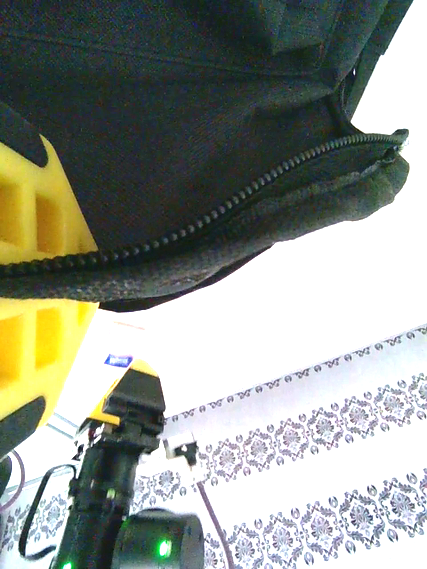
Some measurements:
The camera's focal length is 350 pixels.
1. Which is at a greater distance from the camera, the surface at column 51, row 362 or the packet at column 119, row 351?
The packet at column 119, row 351.
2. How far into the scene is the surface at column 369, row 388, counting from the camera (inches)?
23.8 in.
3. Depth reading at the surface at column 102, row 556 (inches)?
11.2 in.
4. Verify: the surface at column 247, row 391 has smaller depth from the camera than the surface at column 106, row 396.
No.
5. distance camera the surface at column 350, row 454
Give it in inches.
21.7 in.
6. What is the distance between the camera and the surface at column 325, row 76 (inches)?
10.3 in.
